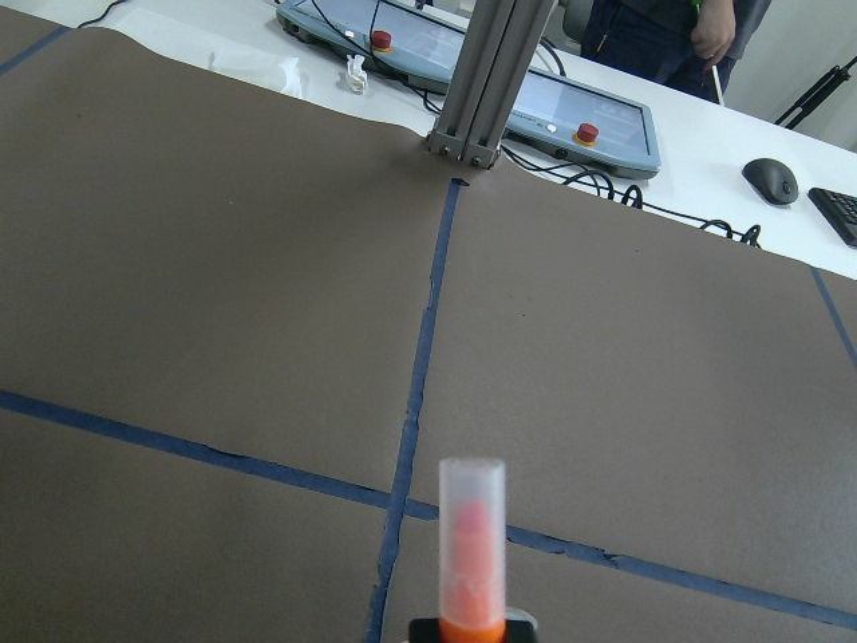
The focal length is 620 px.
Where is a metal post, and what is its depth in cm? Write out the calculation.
Location: (474, 81)
Endpoints: (457, 62), (520, 86)
Apparent size = sqrt((520 - 457)^2 + (86 - 62)^2) = 67 px
Real size ≈ 5.9 cm
Depth = focal length * real size / apparent size = 620 * 5.9 / 67 = 54.6 cm
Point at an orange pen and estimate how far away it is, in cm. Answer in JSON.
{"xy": [472, 556], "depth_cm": 15.6}
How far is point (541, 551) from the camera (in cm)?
35.5
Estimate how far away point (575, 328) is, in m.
0.497
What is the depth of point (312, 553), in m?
0.318
